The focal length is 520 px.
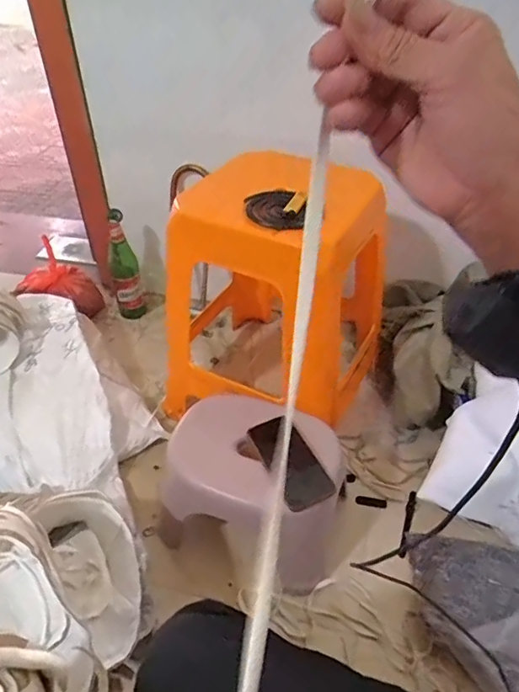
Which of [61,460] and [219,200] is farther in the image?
[61,460]

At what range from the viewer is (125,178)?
48.77 inches

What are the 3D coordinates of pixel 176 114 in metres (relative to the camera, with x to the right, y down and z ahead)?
(-0.169, -0.471, 1.059)

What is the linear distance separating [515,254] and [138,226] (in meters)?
1.179

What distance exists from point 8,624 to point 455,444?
29.79 inches

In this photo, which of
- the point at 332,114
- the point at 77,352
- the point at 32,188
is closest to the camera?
the point at 332,114

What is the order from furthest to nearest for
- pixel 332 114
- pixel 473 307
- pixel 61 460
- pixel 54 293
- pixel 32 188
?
pixel 32 188, pixel 54 293, pixel 61 460, pixel 473 307, pixel 332 114

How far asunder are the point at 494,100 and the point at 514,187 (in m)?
0.039

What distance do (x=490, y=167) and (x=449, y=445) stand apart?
0.814m

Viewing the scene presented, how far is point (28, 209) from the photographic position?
2.027m

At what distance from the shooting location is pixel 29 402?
40.98 inches

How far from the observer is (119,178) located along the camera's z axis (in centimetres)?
124.5

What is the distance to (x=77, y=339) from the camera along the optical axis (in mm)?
1122

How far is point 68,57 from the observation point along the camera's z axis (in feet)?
3.575

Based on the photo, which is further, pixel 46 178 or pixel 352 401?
pixel 46 178

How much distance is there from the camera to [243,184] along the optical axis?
81.6 centimetres

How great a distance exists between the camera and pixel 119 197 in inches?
50.30

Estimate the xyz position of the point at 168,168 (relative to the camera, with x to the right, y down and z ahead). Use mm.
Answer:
(-205, -401, 1178)

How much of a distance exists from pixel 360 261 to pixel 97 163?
2.226 feet

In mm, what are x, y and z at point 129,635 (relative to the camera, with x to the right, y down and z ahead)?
(-162, 361, 651)

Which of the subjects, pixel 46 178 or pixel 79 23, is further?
pixel 46 178

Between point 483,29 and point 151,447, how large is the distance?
969mm

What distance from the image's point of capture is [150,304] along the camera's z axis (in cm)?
142.1
